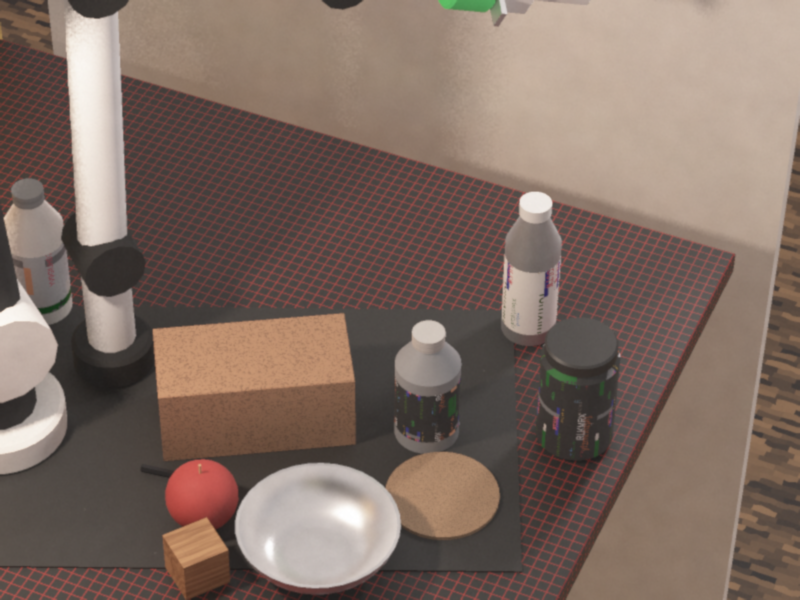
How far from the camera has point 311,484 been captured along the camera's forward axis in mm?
2253

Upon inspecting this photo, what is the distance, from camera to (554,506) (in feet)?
7.451

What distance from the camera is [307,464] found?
7.372 feet

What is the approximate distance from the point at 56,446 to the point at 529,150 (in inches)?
27.53

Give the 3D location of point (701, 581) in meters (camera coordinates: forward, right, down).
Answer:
(3.085, 0.373, 0.348)

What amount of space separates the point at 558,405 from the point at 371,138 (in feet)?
2.155

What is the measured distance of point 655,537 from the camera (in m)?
3.068

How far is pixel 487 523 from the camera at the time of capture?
2.252m

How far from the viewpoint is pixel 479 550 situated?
7.316 ft

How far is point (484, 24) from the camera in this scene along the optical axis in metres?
2.652

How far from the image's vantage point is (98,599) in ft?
7.180

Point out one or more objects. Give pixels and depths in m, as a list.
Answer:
- jar [577, 389]: 2.240 m
- box [255, 386]: 2.258 m

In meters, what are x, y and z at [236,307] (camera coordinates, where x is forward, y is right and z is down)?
(2.455, -0.161, 0.007)

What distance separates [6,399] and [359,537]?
1.117 feet

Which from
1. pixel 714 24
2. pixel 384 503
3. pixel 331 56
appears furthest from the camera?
pixel 331 56

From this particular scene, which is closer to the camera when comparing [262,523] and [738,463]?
[262,523]

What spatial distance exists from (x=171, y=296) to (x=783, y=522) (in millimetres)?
1305
